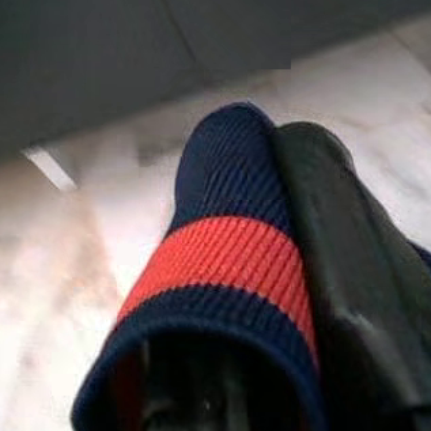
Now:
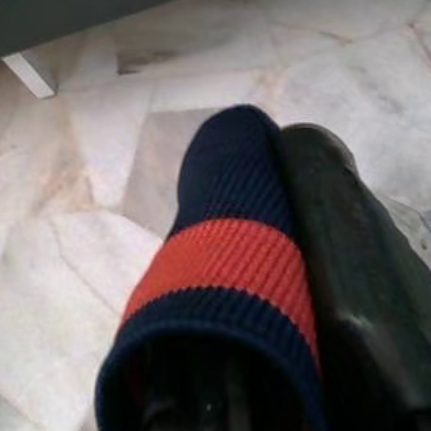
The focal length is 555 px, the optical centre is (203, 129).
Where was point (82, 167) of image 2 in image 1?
[105, 262]
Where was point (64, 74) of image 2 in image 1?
[85, 166]
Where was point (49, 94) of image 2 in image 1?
[71, 187]
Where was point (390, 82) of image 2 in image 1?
[412, 168]
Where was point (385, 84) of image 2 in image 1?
[407, 170]
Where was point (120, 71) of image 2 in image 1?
[140, 161]
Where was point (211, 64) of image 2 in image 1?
hidden
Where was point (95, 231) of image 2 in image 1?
hidden
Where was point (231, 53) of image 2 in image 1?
hidden
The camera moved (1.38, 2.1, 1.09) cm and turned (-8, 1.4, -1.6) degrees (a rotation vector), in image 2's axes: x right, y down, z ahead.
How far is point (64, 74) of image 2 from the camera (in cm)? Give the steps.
In image 1: (85, 166)
Lens distortion: small
With the camera's turn undone = (85, 166) rotated by (8, -1.4, 1.6) degrees = (71, 85)
Shift in y = 85 - 74 = 11 px
Pixels from centre = 85 - 129 = -44 px
Depth = (focal length × move down - pixels from centre × move ahead) / shift = (555 × 2.1 - (-44) × 1.09) / 11 = (1165.5 - (-47.96)) / 11 = 1213.46 / 11 = 110.3 cm
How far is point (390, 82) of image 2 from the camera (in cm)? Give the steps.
In image 1: (412, 168)
Lens distortion: small
With the camera's turn undone = (412, 168) rotated by (8, -1.4, 1.6) degrees = (396, 96)
Shift in y = 96 - 82 = 14 px
Pixels from centre = 96 - 129 = -33 px
Depth = (focal length × move down - pixels from centre × move ahead) / shift = (555 × 2.1 - (-33) × 1.09) / 14 = (1165.5 - (-35.97)) / 14 = 1201.47 / 14 = 85.8 cm
